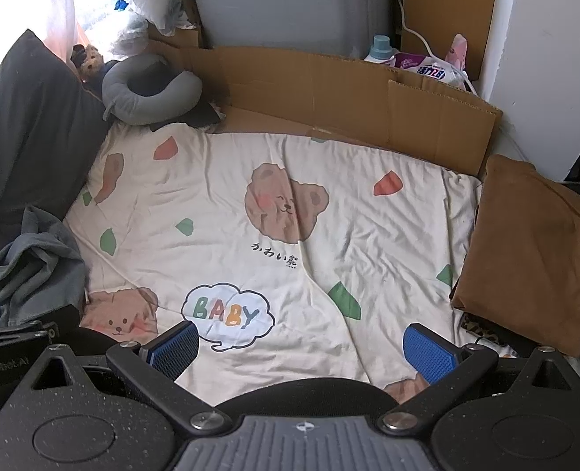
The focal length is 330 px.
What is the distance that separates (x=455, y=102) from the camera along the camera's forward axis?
55.6cm

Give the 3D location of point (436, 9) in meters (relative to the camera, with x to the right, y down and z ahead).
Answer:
(0.387, -0.623, 0.676)

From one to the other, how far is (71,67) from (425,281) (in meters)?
1.126

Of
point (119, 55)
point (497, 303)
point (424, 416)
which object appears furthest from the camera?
point (119, 55)

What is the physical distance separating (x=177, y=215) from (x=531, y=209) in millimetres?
762

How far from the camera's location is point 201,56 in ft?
2.816

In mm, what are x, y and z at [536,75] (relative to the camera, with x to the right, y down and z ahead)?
(449, -304, 428)

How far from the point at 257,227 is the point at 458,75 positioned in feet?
1.818

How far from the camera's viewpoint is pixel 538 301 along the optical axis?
0.434m

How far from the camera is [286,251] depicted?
660 mm

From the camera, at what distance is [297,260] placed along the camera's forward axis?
2.118ft

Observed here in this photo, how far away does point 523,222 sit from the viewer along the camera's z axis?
1.583 ft

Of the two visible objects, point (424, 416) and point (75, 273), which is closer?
point (424, 416)

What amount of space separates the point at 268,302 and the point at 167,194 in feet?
1.316

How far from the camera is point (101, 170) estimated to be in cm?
85.2

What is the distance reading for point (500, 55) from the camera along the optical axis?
0.455 meters

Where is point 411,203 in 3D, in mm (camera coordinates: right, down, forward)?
(259, -69, 672)

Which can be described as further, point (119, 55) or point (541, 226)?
point (119, 55)

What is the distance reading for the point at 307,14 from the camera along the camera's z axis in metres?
0.654

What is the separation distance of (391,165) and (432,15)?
0.473 meters

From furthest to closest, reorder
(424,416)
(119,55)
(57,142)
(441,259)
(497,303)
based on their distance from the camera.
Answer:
(119,55) > (57,142) > (441,259) > (497,303) > (424,416)

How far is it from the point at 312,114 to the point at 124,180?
0.549 metres
